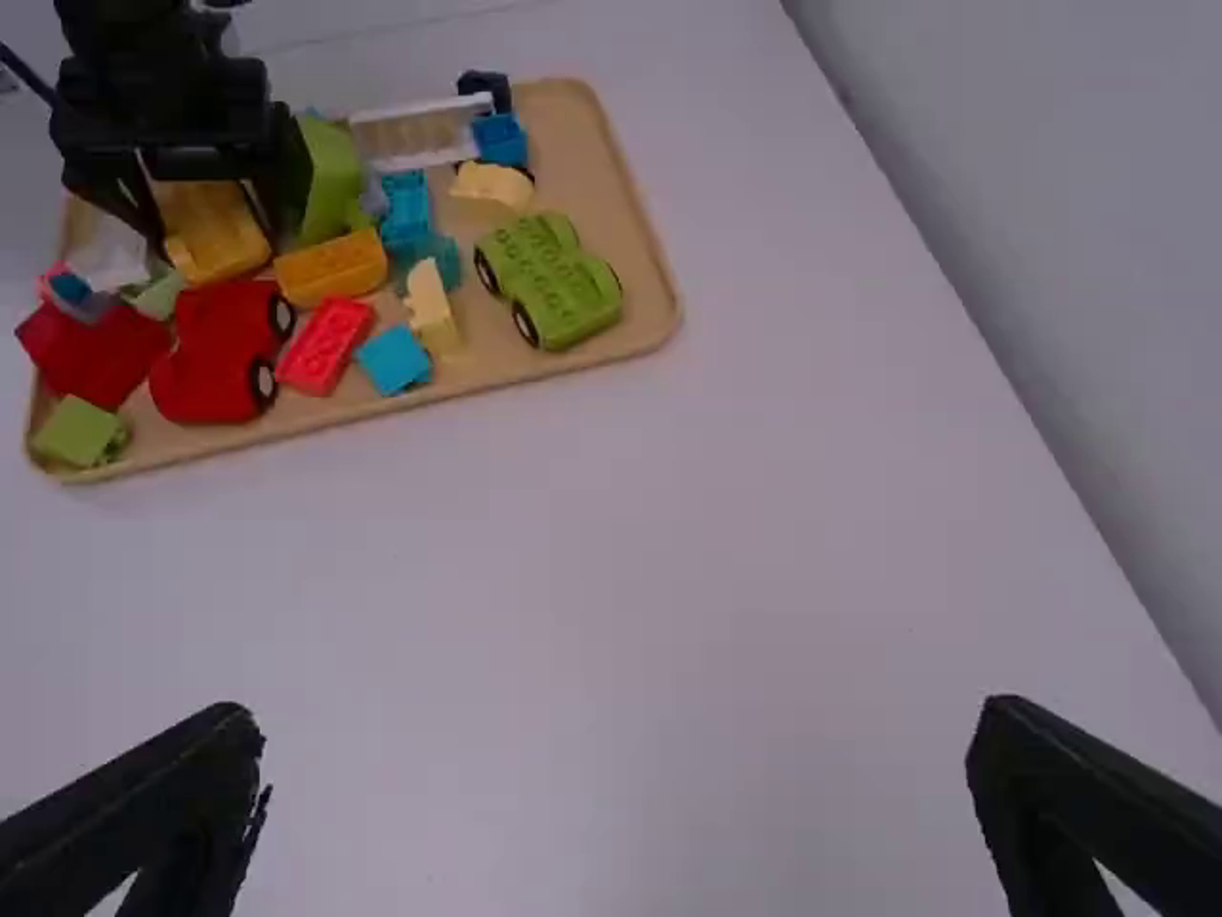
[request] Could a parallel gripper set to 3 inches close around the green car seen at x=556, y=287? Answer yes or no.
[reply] yes
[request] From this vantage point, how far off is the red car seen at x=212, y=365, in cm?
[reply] 41.3 centimeters
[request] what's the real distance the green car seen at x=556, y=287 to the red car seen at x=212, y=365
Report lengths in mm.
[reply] 197 millimeters
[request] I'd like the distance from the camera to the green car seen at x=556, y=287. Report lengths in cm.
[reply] 43.4 centimeters
